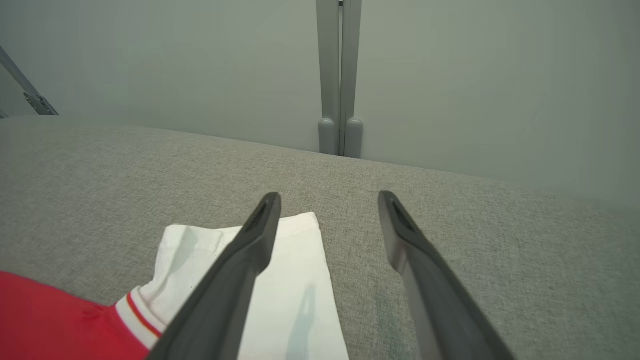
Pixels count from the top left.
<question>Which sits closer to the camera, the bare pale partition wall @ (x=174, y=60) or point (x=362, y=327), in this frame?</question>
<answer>point (x=362, y=327)</answer>
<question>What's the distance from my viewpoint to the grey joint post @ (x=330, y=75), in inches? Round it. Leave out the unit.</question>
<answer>18</answer>
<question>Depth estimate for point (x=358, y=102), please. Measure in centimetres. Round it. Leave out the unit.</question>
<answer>48</answer>
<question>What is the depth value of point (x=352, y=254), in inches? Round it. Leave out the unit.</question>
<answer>7</answer>
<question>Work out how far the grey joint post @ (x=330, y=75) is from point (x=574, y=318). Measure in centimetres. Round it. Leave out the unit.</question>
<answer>44</answer>
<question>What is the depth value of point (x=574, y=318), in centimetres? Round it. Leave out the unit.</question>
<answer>15</answer>
